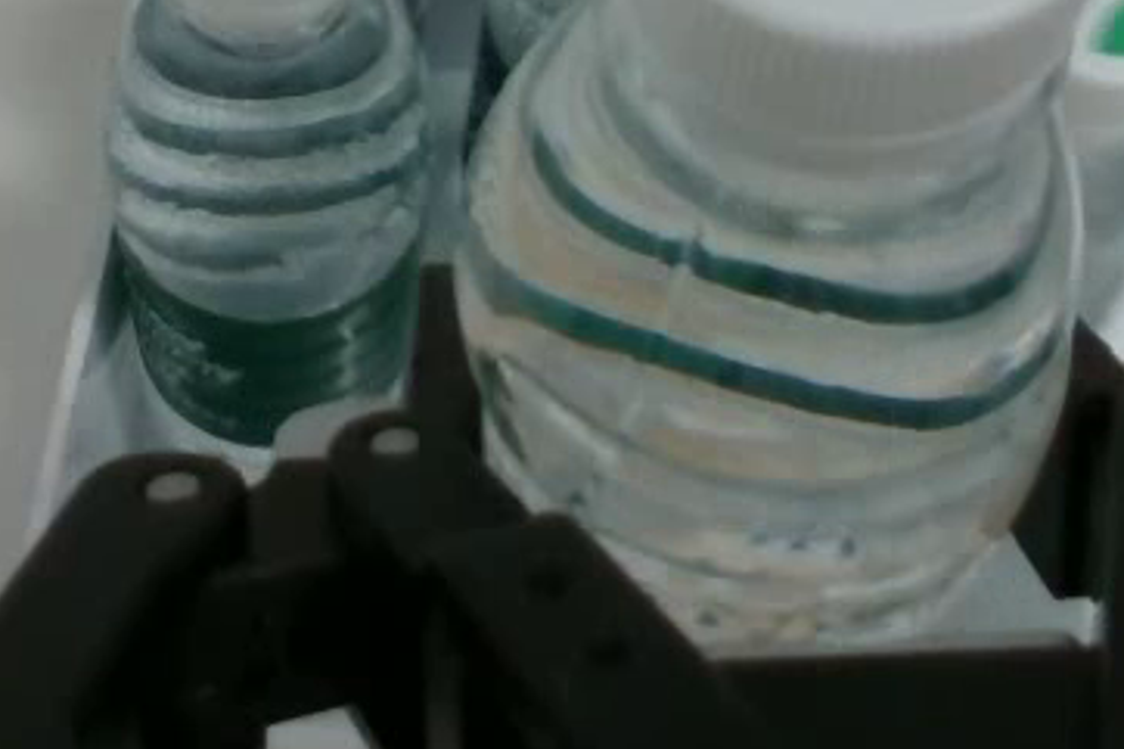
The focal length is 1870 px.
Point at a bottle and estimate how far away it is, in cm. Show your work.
Location: (271, 107)
Opposite edges: (111, 138), (424, 116)
Span in the image = √((424 − 111)² + (138 − 116)²) = 314 px
Actual span ≈ 5.3 cm
Depth = focal length × actual span ÷ span in the image = 1870 × 5.3 ÷ 314 = 31.6 cm
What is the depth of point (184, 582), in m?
0.131
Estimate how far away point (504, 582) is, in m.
0.116
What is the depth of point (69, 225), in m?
0.454
